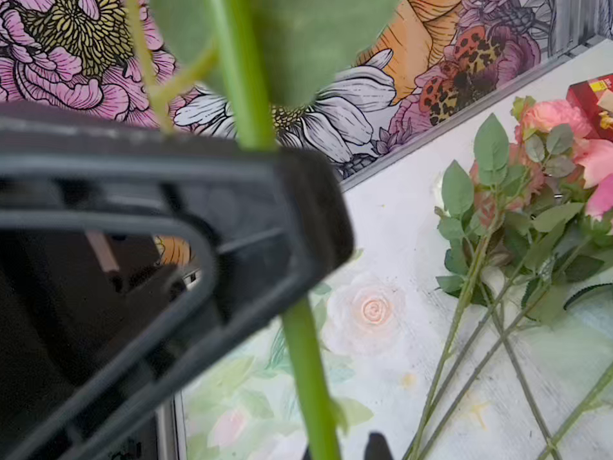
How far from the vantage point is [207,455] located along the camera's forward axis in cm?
44.8

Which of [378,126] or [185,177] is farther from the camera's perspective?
[378,126]

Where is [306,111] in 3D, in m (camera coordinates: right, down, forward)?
(0.002, -0.145, 0.566)

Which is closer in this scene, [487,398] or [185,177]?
[185,177]

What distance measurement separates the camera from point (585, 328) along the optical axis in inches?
14.55

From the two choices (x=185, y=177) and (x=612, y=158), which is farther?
(x=612, y=158)

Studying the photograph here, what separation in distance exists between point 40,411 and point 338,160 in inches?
22.42

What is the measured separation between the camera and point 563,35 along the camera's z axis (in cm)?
60.4

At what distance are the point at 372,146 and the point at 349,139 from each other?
0.144 feet

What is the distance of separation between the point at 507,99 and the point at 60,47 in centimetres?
54.4

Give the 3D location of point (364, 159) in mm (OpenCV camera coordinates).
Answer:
(90, -99, 642)

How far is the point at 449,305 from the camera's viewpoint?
1.428ft

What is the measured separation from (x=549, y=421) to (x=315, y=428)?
1.164 ft

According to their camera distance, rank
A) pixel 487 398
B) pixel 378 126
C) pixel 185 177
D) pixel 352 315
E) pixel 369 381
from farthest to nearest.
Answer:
pixel 378 126 > pixel 352 315 > pixel 369 381 > pixel 487 398 > pixel 185 177

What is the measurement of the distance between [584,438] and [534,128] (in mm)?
260

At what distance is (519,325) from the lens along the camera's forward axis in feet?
1.297

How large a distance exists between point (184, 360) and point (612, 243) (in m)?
0.454

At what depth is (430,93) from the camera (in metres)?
0.608

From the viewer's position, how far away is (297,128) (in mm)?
576

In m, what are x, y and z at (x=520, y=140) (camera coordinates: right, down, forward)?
(0.224, -0.086, 0.428)

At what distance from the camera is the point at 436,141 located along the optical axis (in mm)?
577

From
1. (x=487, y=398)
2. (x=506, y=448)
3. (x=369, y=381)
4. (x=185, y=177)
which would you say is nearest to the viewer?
(x=185, y=177)

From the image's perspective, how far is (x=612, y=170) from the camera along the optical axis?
0.392m
